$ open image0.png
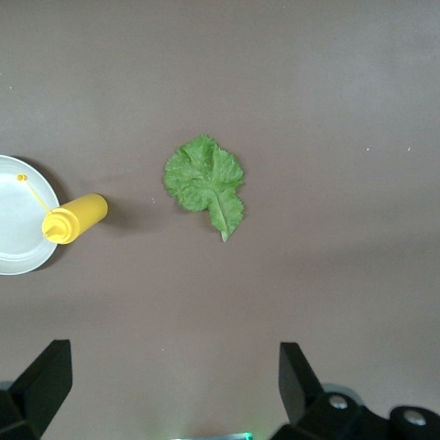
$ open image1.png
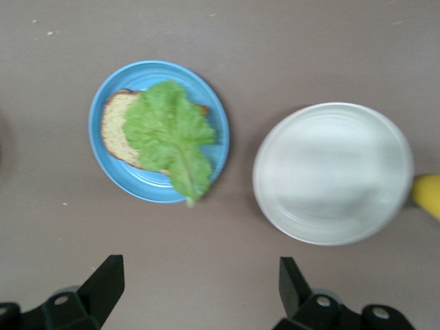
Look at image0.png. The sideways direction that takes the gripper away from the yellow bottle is right.
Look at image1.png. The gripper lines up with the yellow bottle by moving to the right.
